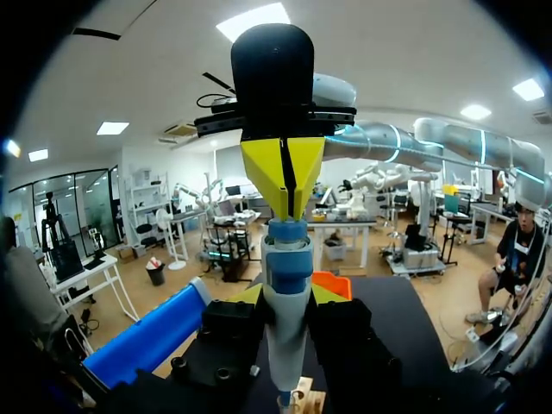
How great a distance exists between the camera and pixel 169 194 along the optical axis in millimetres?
4186

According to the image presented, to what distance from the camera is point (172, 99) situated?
191.4 centimetres

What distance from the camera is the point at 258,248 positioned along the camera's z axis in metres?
3.236

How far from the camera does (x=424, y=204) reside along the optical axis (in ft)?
6.206

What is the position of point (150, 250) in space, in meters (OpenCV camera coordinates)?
(-3.016, 0.780, 3.259)

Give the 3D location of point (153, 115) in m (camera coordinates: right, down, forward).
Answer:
(-2.255, -1.728, 2.171)

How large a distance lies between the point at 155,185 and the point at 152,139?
45.76 inches

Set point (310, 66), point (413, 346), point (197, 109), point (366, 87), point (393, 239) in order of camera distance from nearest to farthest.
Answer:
point (310, 66), point (413, 346), point (366, 87), point (197, 109), point (393, 239)

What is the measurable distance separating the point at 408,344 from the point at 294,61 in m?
0.613

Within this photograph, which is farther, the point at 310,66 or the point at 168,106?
the point at 168,106

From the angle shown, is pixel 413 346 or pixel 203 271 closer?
pixel 413 346

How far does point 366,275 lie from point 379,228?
210.8 centimetres

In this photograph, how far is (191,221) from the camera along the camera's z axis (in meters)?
4.954

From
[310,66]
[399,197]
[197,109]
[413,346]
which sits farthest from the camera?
[399,197]

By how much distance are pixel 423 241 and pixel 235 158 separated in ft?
18.792

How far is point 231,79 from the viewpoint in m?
1.838

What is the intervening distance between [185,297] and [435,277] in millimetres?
2487

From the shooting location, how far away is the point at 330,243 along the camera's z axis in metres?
2.565

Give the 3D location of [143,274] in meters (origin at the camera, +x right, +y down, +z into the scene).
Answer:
(-2.282, 0.952, 2.200)

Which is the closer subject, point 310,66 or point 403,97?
point 310,66

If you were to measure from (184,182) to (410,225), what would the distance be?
5.675 m

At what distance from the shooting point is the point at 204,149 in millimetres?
5488

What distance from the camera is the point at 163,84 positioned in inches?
57.00
